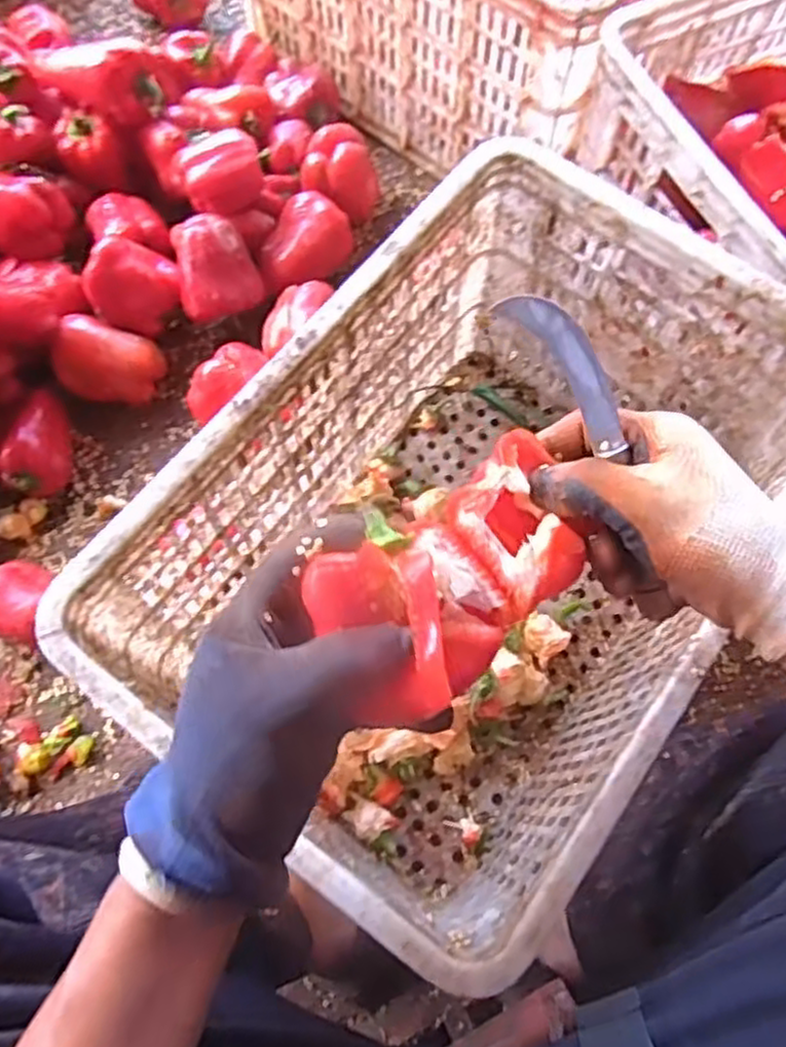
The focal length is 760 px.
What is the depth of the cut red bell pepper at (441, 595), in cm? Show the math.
Edges: (307, 617), (553, 461)
True size ≈ 13.6 cm
Size in pixels = √((553 - 307)² + (617 - 461)²) = 291 px
Depth = focal length · true size / size in pixels = 760 · 13.6 / 291 = 35.5 cm
